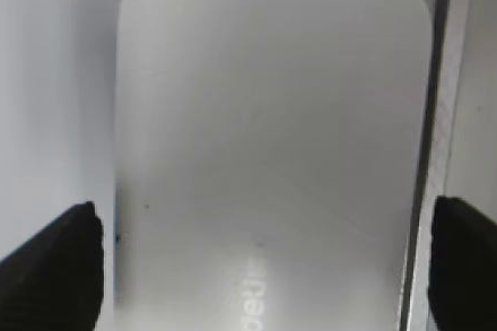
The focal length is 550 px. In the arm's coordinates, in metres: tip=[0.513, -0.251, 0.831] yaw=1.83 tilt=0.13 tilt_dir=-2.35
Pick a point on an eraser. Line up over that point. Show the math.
Eraser: at (267, 130)
Spot straight below the gripper: (263, 237)
Gap right in the image ≈ 0.000 m
Gap up in the image ≈ 0.024 m
Image right, in the arm's axes = (cos(yaw), sin(yaw)) = (cos(1.83), sin(1.83)) = (-0.256, 0.967)
Image up, in the arm's axes = (-sin(yaw), cos(yaw)) = (-0.967, -0.256)
Move = gap right × image right + gap up × image up = 0.000 × (-0.256, 0.967) + 0.024 × (-0.967, -0.256) = (-0.023, -0.006) m
New position = tip + move = (0.513, -0.251) + (-0.023, -0.006) = (0.490, -0.257) m
Length of the move = √((-0.023)² + (-0.006)²) = 0.024 m
Lined up already (within 0.02 m)? 0.024 ≥ 0.02, so no
